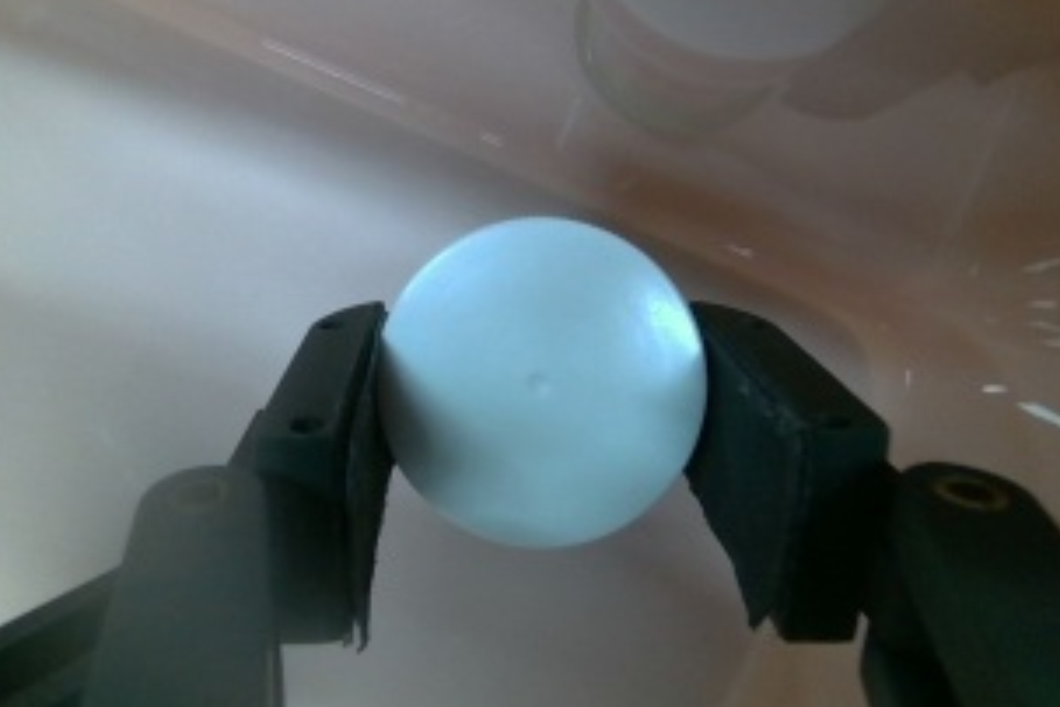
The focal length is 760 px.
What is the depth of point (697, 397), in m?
0.092
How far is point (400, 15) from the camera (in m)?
0.148
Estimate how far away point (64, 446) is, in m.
0.162
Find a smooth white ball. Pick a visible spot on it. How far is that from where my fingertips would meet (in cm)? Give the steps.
Where the fingertips would meet: at (527, 376), depth ≈ 11.2 cm
Smooth white ball: at (543, 362), depth ≈ 9.1 cm
Ahead = object depth - fingertip depth = 9.1 - 11.2 = -2.1 cm
Right of the fingertips ≈ 0.0 cm
Down from the fingertips ≈ -0.3 cm
Distance = √(ahead² + right² + down²) = √((-2.1)² + 0.0² + (-0.3)²) = 2.1 cm
